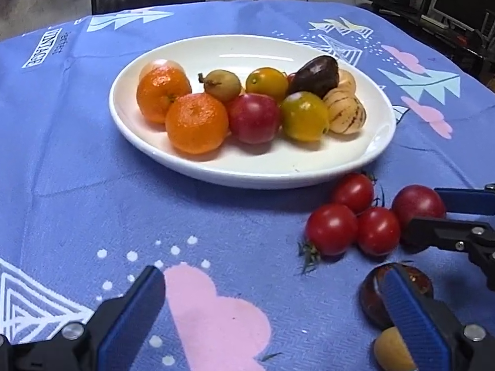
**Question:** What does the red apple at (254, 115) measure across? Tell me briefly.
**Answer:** It's about 0.037 m across.

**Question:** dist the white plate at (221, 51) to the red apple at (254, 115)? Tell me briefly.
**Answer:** Somewhere around 0.164 m.

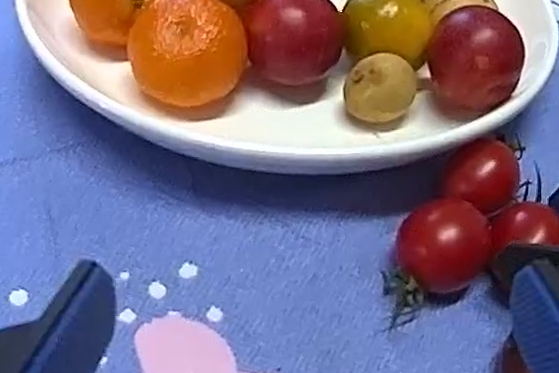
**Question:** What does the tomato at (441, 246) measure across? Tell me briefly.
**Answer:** It's about 0.031 m across.

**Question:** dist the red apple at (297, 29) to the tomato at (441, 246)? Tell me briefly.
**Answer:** Somewhere around 0.097 m.

